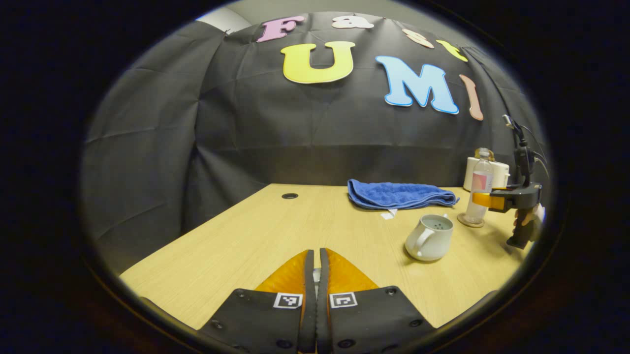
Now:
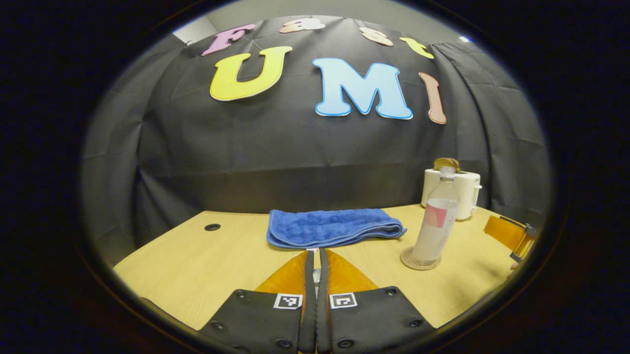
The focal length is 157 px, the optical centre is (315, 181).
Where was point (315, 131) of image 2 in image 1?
[385, 116]
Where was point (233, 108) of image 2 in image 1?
[309, 90]
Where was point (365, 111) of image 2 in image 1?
[423, 104]
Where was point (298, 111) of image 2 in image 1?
[369, 99]
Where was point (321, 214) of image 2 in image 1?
[391, 185]
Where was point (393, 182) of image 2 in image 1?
[443, 166]
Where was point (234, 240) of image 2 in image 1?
[320, 204]
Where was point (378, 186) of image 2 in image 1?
[432, 168]
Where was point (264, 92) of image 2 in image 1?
[341, 79]
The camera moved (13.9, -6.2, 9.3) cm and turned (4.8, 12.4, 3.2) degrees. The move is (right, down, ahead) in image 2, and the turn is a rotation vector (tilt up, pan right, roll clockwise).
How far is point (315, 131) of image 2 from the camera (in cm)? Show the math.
Same point in image 1: (385, 116)
Lens distortion: too large to triangulate
Depth by eye ~ 50.3 cm
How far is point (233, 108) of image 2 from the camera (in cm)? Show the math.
Same point in image 1: (309, 90)
Lens distortion: too large to triangulate
Depth by eye ~ 46.0 cm
